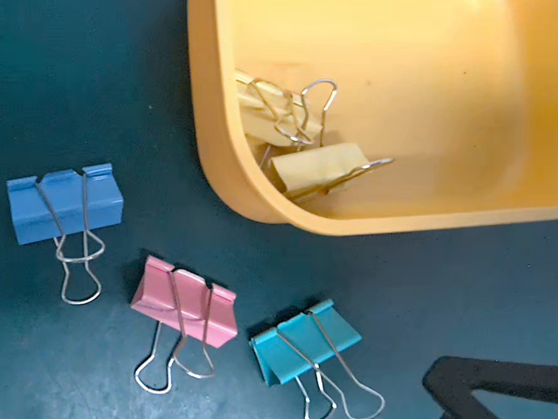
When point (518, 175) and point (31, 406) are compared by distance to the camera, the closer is point (31, 406).
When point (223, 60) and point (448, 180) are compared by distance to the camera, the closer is point (223, 60).
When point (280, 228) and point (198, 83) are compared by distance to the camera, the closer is point (198, 83).
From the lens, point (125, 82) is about 21 cm away.
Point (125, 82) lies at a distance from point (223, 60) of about 7 cm.
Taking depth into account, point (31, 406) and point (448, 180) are 27 cm apart.
